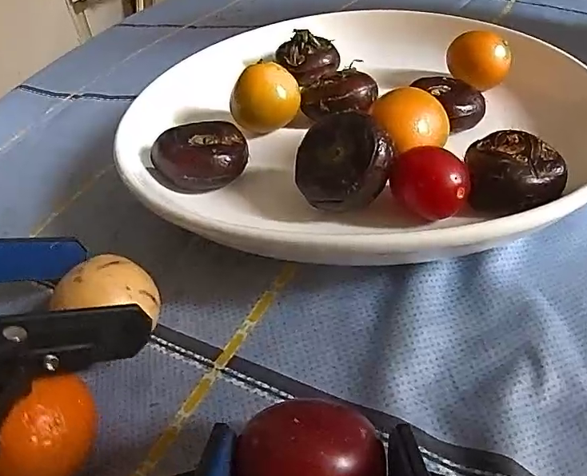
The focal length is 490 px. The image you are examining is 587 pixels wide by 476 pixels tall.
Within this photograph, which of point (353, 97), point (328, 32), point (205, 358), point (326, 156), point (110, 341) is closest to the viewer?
point (110, 341)

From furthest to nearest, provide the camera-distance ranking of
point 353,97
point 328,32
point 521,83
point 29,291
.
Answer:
point 328,32 → point 521,83 → point 353,97 → point 29,291

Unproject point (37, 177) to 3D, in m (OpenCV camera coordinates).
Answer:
(-0.174, -0.046, 0.304)

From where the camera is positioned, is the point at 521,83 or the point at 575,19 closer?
the point at 521,83

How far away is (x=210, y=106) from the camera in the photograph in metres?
0.293

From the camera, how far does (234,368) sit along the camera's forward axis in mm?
163

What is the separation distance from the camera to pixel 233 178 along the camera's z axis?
0.725 ft

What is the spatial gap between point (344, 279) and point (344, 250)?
0.135 feet

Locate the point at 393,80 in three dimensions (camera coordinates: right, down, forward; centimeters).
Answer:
(6.2, -10.2, 29.9)

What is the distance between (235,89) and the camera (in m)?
0.246

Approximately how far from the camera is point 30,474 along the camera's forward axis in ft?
0.379

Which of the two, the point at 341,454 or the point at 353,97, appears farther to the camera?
the point at 353,97

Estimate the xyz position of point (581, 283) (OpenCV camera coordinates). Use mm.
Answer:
(110, 14, 165)

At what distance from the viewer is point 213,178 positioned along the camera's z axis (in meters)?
0.214

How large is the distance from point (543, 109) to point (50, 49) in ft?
4.596

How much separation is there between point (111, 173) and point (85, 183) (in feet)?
0.059

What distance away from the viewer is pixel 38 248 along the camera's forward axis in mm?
188

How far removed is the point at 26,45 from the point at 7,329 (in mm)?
1387

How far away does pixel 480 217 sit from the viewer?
7.26 inches

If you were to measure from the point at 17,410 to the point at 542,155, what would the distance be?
203 millimetres

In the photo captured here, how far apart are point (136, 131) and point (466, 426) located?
8.09 inches

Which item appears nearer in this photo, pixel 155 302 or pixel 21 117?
pixel 155 302

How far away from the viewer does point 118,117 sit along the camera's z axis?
1.138ft
